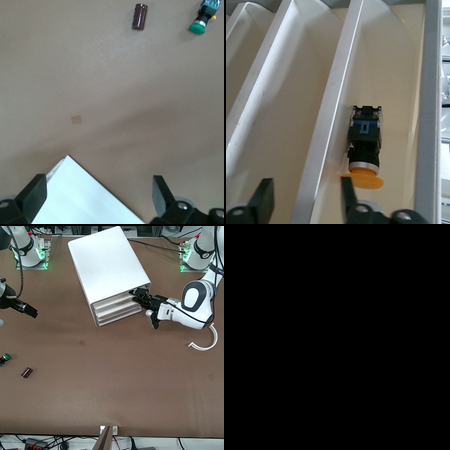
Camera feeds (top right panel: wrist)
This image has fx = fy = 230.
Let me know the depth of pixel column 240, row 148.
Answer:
16.9 cm
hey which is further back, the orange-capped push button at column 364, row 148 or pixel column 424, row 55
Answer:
The orange-capped push button at column 364, row 148
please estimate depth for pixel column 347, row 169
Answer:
21.9 cm
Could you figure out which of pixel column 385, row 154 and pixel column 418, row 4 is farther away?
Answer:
Pixel column 385, row 154
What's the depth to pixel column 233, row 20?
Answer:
23.9 cm
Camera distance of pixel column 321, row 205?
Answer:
15.2 cm
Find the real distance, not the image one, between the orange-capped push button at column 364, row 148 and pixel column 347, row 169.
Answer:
2.4 cm
